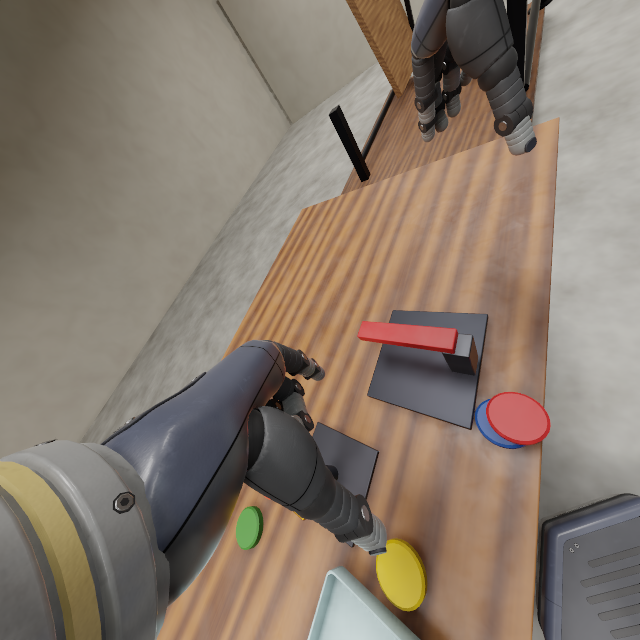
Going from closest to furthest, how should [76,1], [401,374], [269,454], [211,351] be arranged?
1. [269,454]
2. [401,374]
3. [211,351]
4. [76,1]

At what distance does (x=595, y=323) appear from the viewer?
870 mm

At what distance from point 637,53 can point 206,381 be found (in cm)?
270.9

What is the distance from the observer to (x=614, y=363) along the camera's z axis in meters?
0.79

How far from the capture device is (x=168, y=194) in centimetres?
392.9

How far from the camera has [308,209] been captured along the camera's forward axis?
37.87 inches

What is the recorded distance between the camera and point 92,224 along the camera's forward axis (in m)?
3.27

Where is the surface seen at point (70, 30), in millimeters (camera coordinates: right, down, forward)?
(-3250, -3771, 3004)

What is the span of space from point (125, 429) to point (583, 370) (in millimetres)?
1267

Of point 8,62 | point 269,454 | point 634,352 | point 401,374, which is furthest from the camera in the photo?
point 8,62

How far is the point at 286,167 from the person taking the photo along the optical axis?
4175 millimetres

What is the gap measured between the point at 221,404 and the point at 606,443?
1187 mm

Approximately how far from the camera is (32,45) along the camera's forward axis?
279.1cm

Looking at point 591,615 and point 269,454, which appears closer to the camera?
point 269,454

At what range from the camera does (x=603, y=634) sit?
45.9 centimetres

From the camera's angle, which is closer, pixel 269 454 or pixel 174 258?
pixel 269 454

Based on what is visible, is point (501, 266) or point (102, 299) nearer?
point (501, 266)

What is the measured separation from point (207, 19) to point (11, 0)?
9.151 ft

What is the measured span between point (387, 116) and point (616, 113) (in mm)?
1785

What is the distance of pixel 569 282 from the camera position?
0.98m

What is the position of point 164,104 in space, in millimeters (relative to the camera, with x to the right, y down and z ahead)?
(-2564, -3553, 3801)

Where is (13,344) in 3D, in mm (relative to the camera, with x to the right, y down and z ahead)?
(-3772, 302, 2838)

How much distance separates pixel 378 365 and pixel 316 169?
362.1cm
